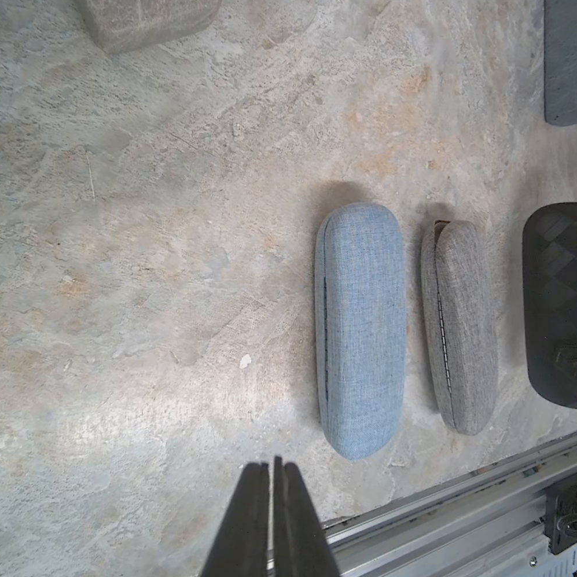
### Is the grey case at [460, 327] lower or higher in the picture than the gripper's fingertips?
Higher.

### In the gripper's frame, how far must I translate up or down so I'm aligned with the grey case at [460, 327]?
Down by 8.0 cm.

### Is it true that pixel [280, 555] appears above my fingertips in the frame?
No.

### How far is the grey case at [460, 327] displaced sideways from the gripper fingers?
Right by 13.4 cm.

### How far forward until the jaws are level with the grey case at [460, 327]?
16.3 cm.

